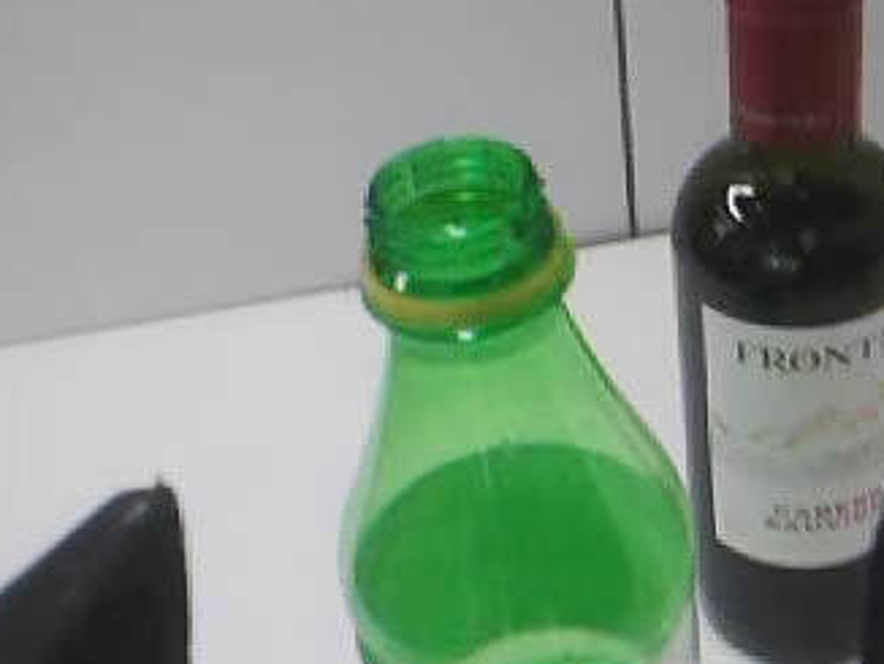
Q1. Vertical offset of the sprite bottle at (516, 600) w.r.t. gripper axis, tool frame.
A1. Down: 5.9 cm.

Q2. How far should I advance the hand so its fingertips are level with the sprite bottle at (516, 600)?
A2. About 8.0 cm.

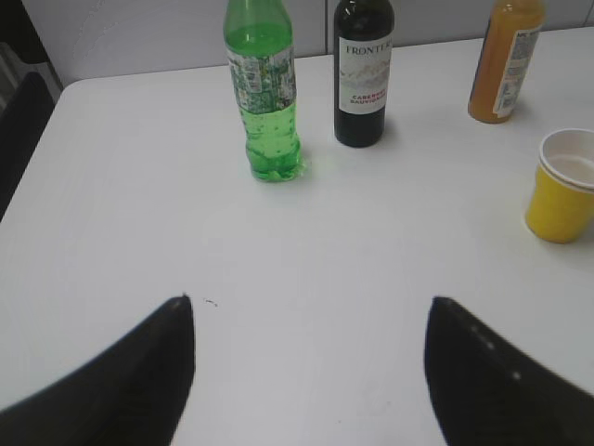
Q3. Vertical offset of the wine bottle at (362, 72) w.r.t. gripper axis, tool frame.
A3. Up: 4.1 cm.

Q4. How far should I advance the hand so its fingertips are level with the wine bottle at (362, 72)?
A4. About 37.9 cm.

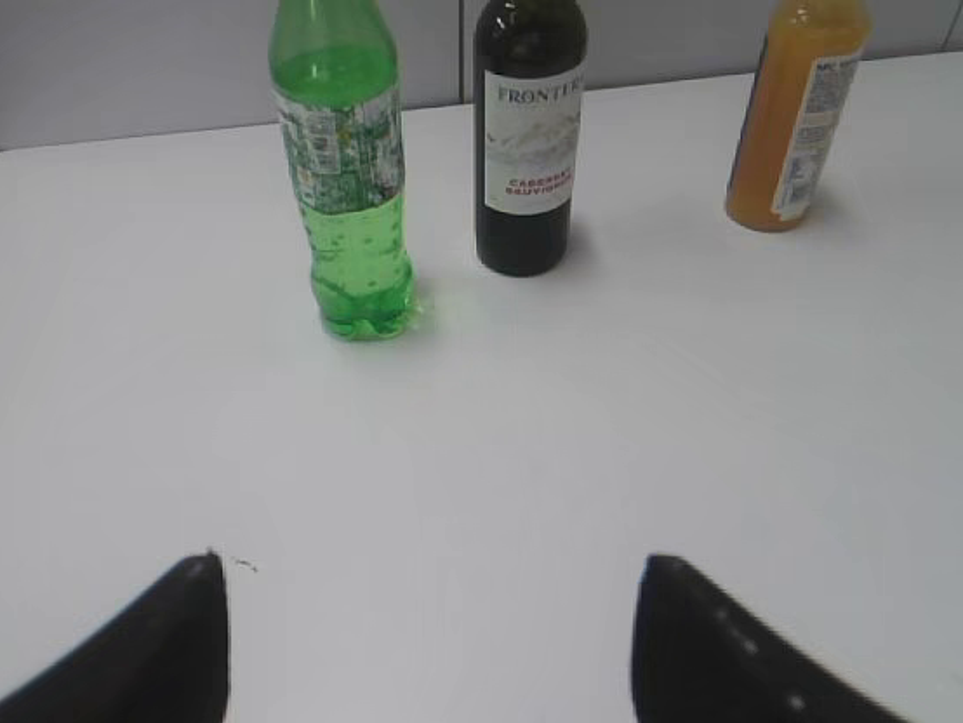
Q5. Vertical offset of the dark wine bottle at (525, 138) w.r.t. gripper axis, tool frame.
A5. Up: 3.9 cm.

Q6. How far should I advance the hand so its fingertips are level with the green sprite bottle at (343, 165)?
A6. About 32.9 cm.

